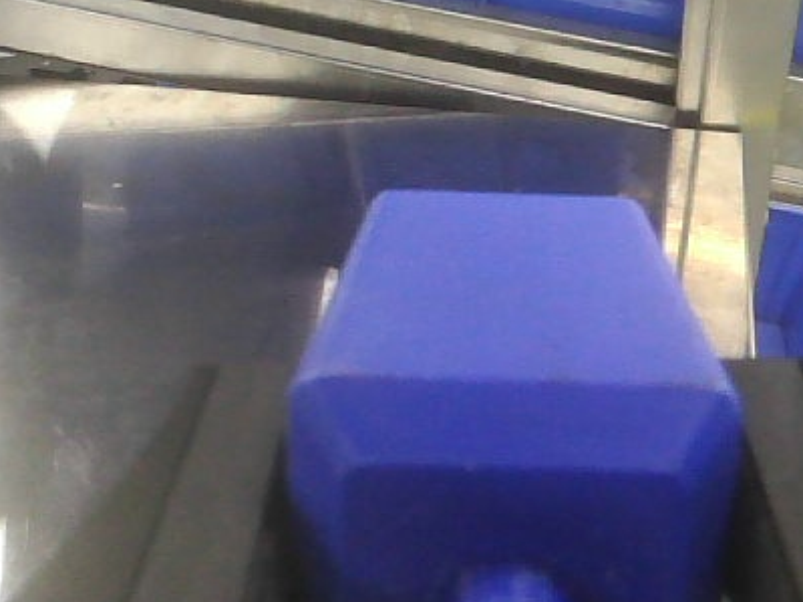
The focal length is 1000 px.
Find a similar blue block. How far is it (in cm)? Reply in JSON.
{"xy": [516, 413], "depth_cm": 8.8}
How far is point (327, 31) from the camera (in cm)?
67.2
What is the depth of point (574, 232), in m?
0.131
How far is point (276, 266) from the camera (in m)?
0.501
